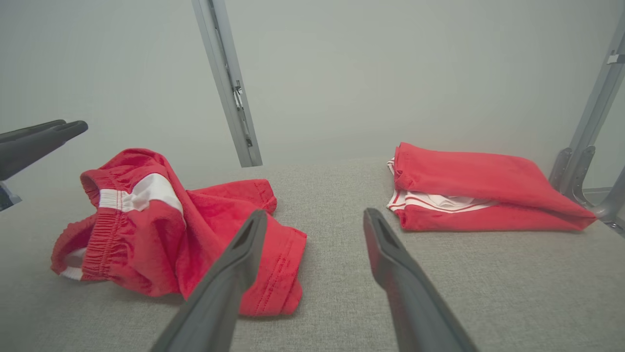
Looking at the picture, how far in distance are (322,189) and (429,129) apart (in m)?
0.51

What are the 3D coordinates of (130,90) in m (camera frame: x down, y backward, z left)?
(-0.301, -0.680, 0.524)

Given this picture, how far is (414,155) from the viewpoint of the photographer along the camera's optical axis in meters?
0.35

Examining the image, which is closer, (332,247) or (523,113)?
(332,247)

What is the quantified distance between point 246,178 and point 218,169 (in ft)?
1.39

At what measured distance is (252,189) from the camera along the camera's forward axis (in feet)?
0.98

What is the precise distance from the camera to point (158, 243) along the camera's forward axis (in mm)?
196

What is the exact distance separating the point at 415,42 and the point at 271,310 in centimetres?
68.4

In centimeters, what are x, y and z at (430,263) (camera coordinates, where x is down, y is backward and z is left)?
(6.3, -22.4, -11.0)

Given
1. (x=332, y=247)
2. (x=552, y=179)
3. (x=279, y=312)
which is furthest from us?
(x=552, y=179)

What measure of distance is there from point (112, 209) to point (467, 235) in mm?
337

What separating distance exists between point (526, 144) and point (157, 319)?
951mm

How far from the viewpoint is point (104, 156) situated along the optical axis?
0.79m

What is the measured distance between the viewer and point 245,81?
670 millimetres

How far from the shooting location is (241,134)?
0.75 meters

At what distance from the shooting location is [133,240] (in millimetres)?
199

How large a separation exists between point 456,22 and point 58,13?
100.7 cm

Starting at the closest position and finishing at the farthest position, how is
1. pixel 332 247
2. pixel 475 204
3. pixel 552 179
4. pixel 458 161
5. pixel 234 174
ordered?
pixel 332 247 → pixel 475 204 → pixel 458 161 → pixel 234 174 → pixel 552 179

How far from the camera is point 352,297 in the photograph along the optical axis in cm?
20.3

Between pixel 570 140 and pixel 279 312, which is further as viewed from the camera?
pixel 570 140

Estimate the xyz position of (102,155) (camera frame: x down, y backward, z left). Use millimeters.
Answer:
(-133, -791, 703)

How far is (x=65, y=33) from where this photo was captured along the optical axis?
60.4 centimetres

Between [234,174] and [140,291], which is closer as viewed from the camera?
[140,291]
